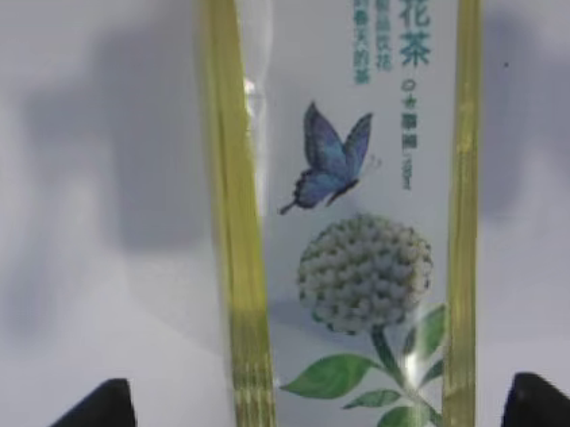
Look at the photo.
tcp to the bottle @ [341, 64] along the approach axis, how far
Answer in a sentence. For the fingertips to be even with the bottle @ [341, 64], the arm must advance 3.0 cm.
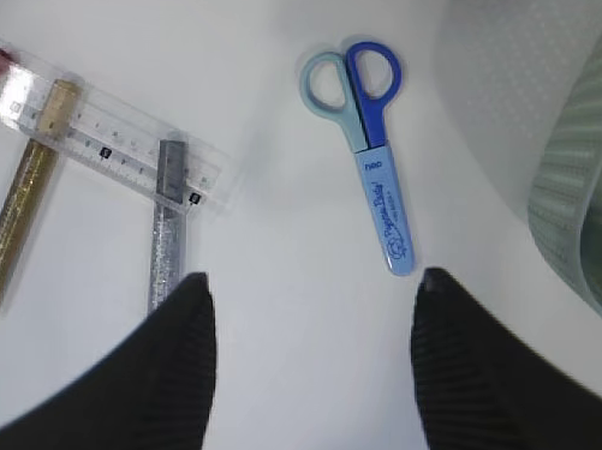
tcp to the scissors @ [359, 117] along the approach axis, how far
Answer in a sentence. For the fingertips to be even with the scissors @ [359, 117], the arm must advance 18.6 cm.
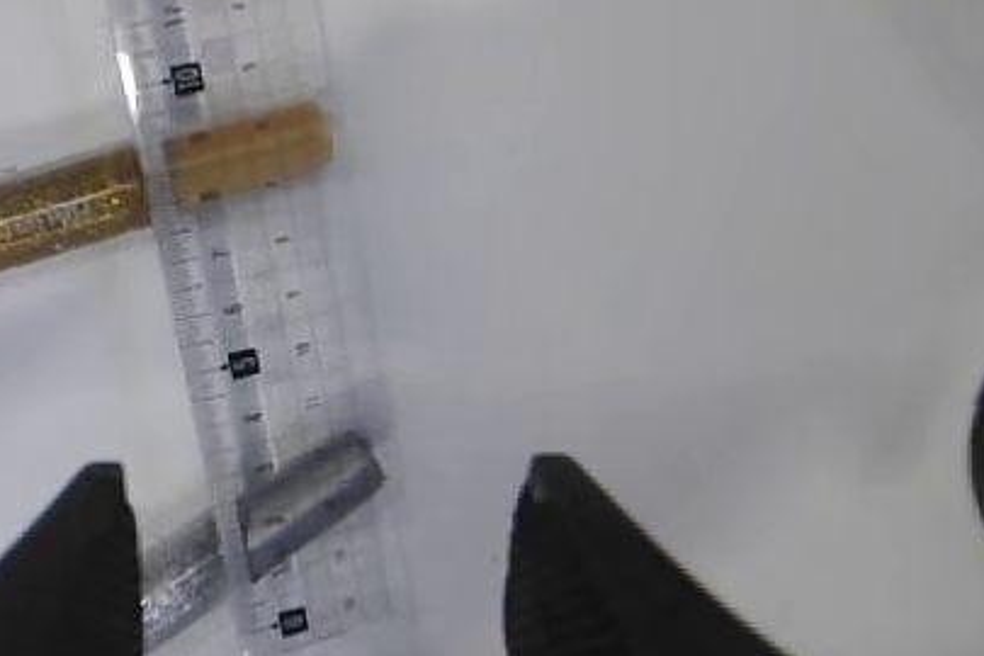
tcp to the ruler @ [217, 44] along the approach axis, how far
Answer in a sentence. For the fingertips to be even with the ruler @ [217, 44], the arm must advance 10.8 cm.
